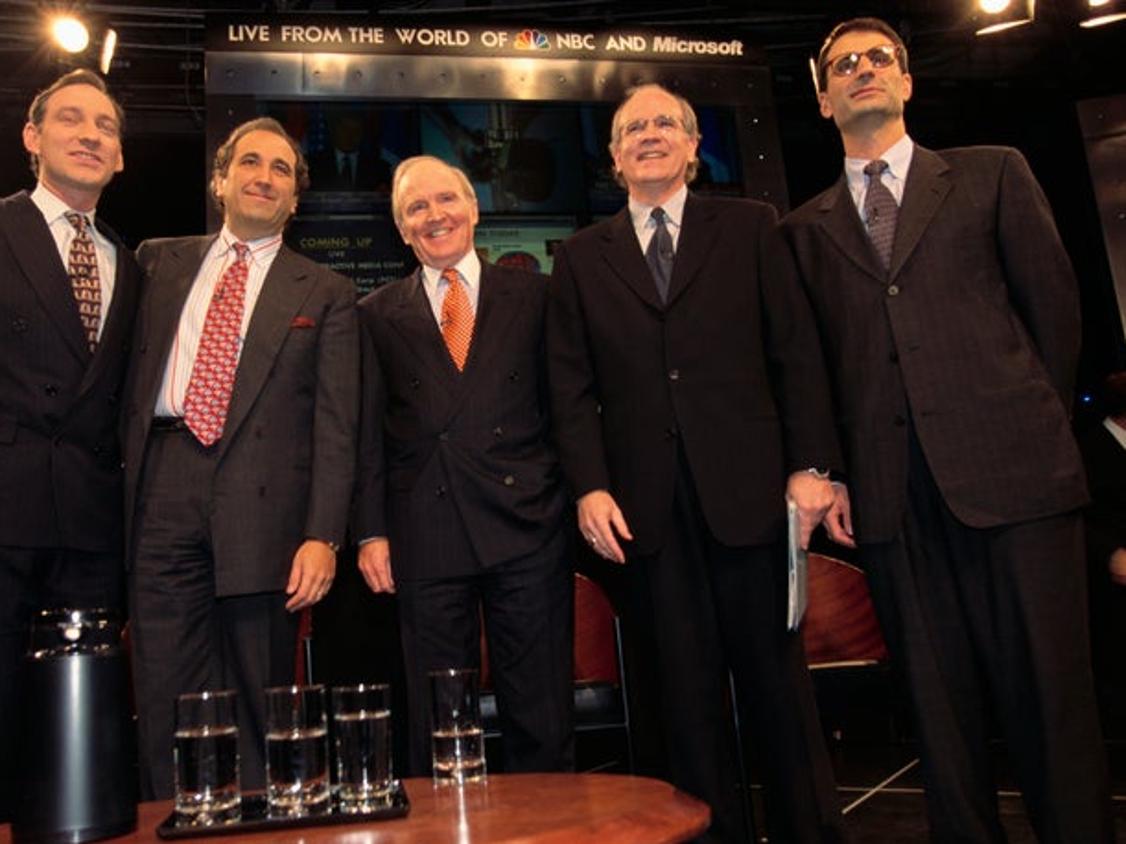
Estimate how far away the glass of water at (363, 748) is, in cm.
141.0
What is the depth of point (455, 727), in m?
1.54
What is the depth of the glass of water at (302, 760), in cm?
136.8
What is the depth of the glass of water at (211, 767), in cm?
135.9
